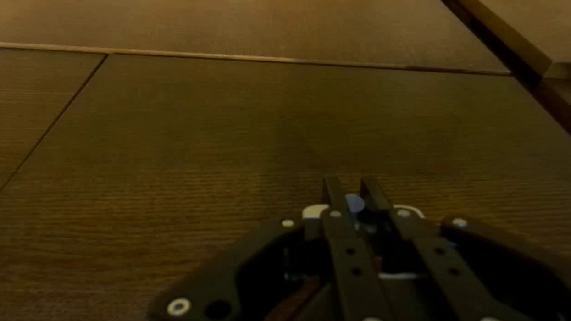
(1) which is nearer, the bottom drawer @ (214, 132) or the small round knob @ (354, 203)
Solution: small round knob
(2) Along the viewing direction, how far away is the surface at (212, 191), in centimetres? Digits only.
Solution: 17
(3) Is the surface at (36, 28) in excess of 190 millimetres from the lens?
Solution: yes
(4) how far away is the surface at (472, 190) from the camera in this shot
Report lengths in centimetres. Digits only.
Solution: 19
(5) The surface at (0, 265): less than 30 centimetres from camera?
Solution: yes
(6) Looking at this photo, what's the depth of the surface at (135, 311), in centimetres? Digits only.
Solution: 13
